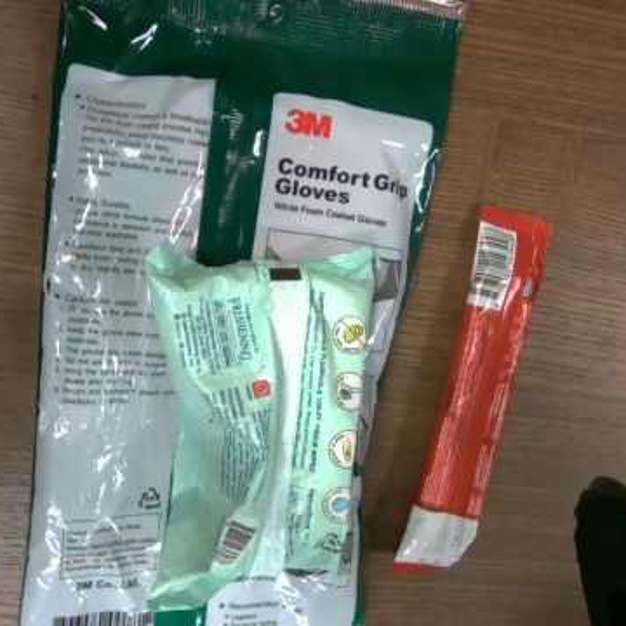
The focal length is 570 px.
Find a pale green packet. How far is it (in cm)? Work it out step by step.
Position in the image: (259, 320)
Opposite edges: (259, 261), (261, 574)
Span in pixels = √((261 − 259)² + (574 − 261)²) = 313 px
Real span ≈ 10.8 cm
Distance from the camera = focal length × real span / span in pixels = 570 × 10.8 / 313 = 19.7 cm
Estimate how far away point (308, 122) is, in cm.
19.8
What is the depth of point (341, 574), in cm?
22.0
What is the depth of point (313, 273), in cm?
18.9
